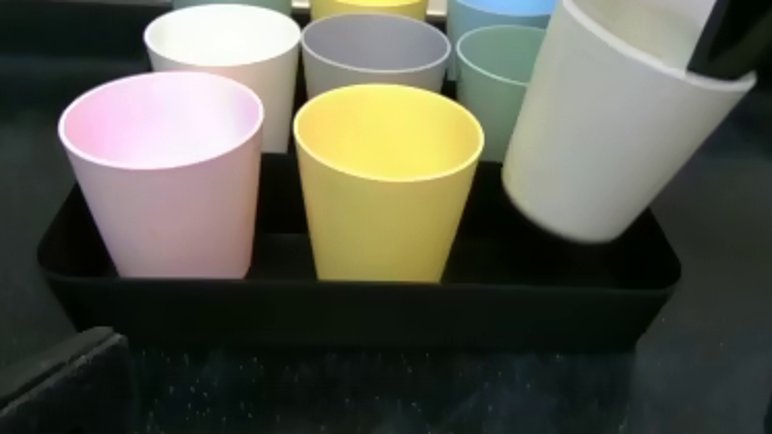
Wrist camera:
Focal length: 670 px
If a pointer landed on the white cup @ 621,114 when it was meant for the pink cup @ 162,131, which direction would correct it, left or right?
left
If a caption for this image read 'the yellow cup @ 392,141 is on the left, the pink cup @ 162,131 is on the right', would the caption contain an error?
yes
The black tray @ 539,292 sits toward which compass direction, east or west, if this photo was taken with the camera level and looking north?
east
Using column numbers that increase to the right, is the column of the white cup @ 621,114 the smaller number compared with the yellow cup @ 392,141?
no
